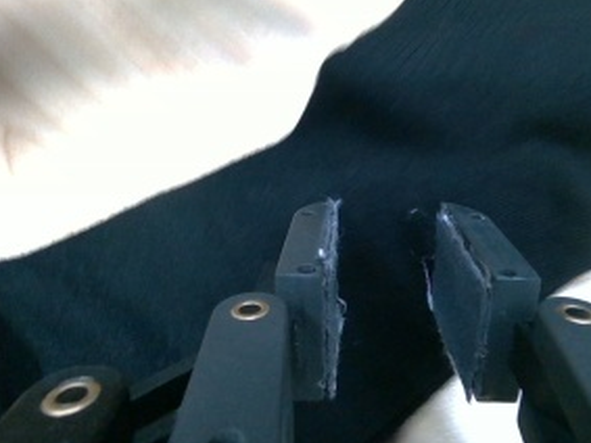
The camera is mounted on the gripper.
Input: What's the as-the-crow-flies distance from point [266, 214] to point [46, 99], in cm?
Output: About 9.7 centimetres.
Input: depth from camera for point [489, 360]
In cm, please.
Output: About 7.1 centimetres.
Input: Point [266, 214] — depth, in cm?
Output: About 11.9 centimetres.
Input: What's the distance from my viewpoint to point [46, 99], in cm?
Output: About 16.5 centimetres.
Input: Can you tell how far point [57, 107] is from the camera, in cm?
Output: About 16.2 centimetres.
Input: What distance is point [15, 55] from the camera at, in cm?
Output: About 17.8 centimetres.
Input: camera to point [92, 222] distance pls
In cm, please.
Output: About 13.7 centimetres.
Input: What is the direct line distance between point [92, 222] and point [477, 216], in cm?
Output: About 10.6 centimetres.
